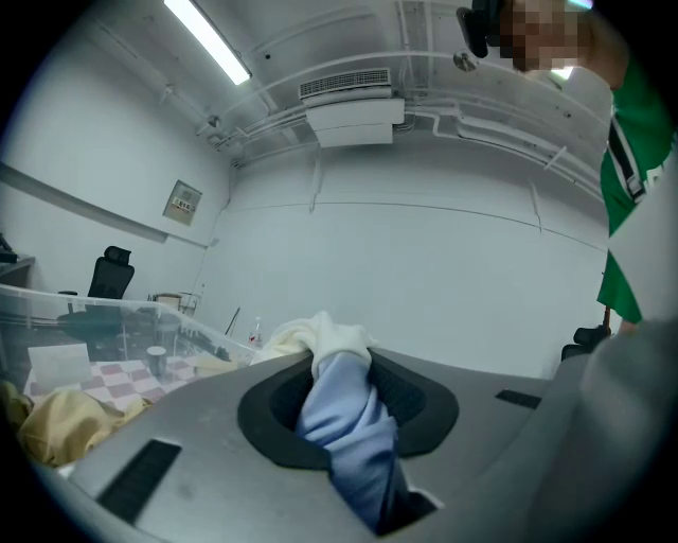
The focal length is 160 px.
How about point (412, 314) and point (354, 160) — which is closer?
point (412, 314)

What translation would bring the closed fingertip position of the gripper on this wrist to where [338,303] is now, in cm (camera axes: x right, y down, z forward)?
(-5.0, 26.1, 140.1)

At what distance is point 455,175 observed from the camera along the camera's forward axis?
1.403 m

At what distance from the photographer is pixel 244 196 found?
2230 mm

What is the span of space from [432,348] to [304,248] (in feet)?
5.208

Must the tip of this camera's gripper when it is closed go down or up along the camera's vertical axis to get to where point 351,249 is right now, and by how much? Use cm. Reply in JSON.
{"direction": "up", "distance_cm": 26.3}

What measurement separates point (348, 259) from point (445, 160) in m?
1.633

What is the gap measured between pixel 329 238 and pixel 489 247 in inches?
62.77

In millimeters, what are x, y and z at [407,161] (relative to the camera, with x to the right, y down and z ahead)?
(748, -1270, 1584)

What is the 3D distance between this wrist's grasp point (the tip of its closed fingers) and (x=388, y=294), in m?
1.358

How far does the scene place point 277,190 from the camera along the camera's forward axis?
2.029 m

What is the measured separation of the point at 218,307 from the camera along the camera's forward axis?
1962 mm

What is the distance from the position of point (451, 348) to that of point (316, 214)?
1.903m

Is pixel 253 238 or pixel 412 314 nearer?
pixel 412 314

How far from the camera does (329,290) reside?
1.557 meters

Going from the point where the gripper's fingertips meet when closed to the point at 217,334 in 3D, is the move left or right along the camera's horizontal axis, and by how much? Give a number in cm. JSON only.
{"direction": "left", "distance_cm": 28.5}

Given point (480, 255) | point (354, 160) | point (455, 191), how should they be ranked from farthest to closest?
point (354, 160) > point (455, 191) > point (480, 255)

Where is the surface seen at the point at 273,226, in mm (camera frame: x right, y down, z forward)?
(-876, -566, 1908)

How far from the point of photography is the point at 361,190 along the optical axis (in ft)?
5.471

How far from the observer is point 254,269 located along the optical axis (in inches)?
73.65

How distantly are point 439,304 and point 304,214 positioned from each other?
1694 millimetres

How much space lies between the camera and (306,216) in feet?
5.890

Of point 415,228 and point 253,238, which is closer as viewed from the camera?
point 415,228

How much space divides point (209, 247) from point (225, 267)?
66.2 cm

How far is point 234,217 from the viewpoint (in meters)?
2.193

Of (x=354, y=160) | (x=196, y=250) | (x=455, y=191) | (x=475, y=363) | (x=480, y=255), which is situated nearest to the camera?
(x=475, y=363)

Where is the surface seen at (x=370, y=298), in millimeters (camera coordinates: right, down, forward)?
(249, 252, 1439)
